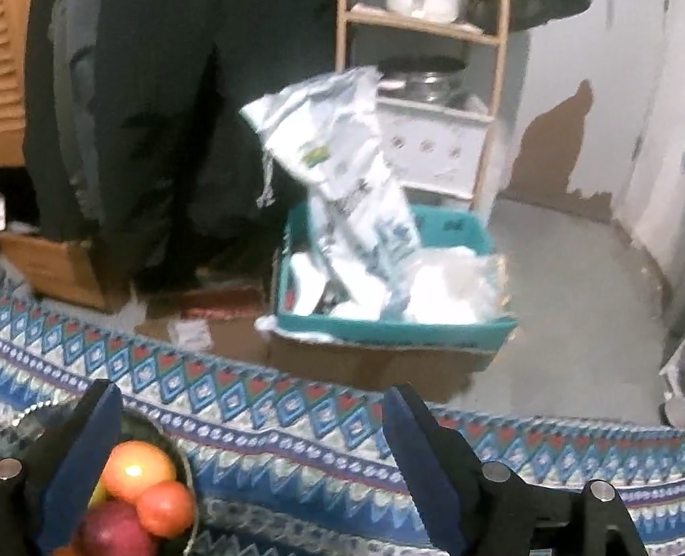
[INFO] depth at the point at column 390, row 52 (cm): 89.0
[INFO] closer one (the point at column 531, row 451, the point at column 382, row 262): point at column 531, row 451
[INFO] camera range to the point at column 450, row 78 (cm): 73.6
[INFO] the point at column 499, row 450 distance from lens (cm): 38.8
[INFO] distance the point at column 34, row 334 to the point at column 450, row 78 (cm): 84.4
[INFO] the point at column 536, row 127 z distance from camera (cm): 142.8
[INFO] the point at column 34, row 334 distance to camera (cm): 41.5
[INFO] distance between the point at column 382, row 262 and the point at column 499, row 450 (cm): 31.0
